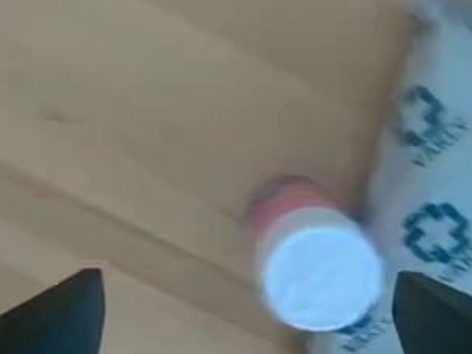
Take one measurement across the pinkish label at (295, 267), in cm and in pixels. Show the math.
True span ~ 3.6 cm
Opposite edges: (261, 302), (347, 216)
Apparent span = sqrt((347 - 261)**2 + (302 - 216)**2) = 122 px
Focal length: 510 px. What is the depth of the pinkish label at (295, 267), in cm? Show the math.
Depth = focal length * true span / apparent span = 510 * 3.6 / 122 = 15.0 cm
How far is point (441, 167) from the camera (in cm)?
17.8
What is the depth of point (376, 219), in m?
0.197
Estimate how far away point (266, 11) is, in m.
0.210
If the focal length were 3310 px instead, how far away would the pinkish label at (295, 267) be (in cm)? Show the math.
Depth = focal length * true span / apparent span = 3310 * 3.6 / 122 = 97.7 cm
